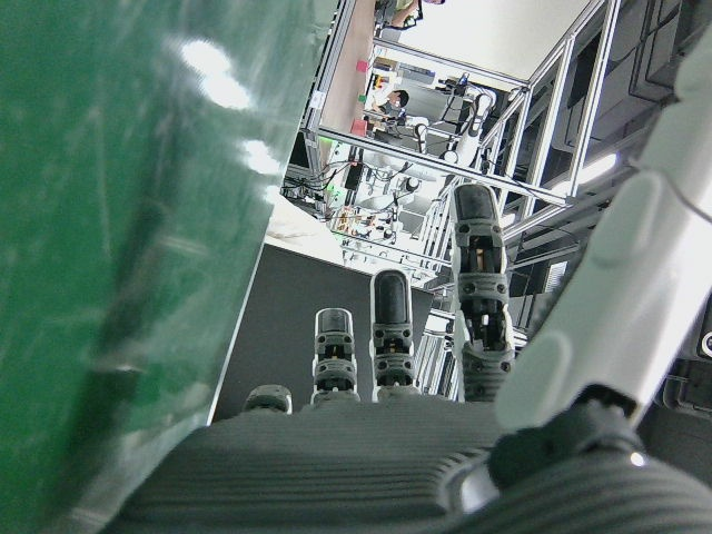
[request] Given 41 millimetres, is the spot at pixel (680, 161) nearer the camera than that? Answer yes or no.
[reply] no
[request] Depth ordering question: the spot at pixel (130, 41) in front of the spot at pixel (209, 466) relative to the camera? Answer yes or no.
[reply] yes
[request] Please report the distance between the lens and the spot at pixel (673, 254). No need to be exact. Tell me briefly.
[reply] Approximately 63 millimetres.
